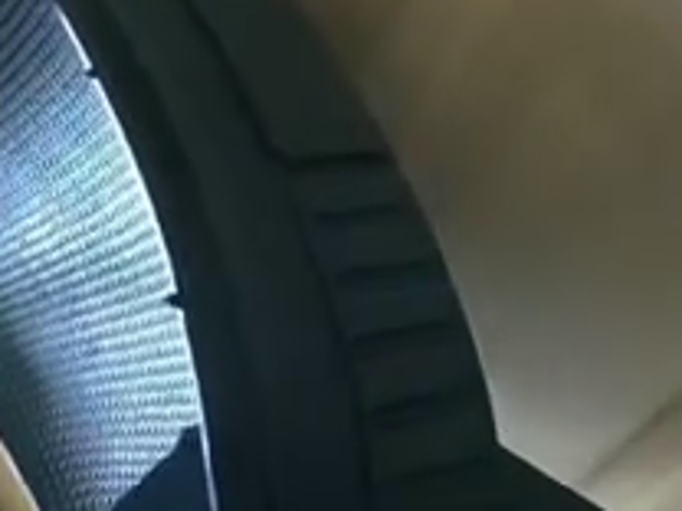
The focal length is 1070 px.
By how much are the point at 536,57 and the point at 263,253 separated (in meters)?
0.047

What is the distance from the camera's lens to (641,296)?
0.118m

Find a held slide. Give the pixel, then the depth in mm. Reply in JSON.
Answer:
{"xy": [18, 260], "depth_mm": 160}

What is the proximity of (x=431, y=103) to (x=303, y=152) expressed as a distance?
0.139ft

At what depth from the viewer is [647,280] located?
117 millimetres

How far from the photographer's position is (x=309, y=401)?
0.084 meters

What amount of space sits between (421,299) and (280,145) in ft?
0.057

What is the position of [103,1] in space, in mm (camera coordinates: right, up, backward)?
(-20, 22, -90)

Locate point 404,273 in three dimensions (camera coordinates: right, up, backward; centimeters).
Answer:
(0.5, -0.2, -9.0)

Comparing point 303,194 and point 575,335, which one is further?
point 575,335

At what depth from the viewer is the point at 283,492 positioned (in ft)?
0.266

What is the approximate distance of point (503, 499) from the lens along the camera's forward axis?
0.285ft

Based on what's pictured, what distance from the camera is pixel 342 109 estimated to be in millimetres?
94

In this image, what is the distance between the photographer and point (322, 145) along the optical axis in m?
0.091

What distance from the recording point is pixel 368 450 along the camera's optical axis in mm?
85

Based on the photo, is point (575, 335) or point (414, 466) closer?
point (414, 466)
